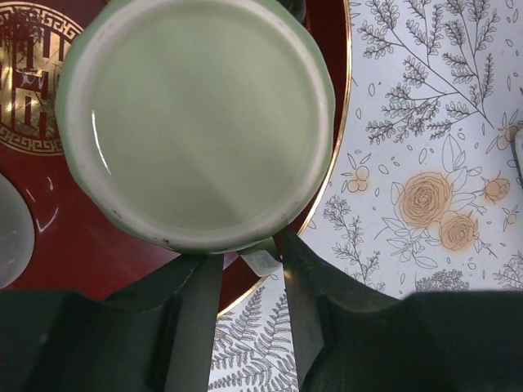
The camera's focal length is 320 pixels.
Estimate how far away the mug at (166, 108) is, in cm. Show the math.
Physical size ≈ 8.1 cm
Opposite edges: (60, 79), (330, 155)
Size in pixels = √((330 - 60)² + (155 - 79)²) = 280 px
Distance from the camera = focal length · physical size / size in pixels = 320 · 8.1 / 280 = 9.3 cm
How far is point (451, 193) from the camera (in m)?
0.22
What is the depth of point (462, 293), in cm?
3.4
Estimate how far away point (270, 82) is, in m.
0.10
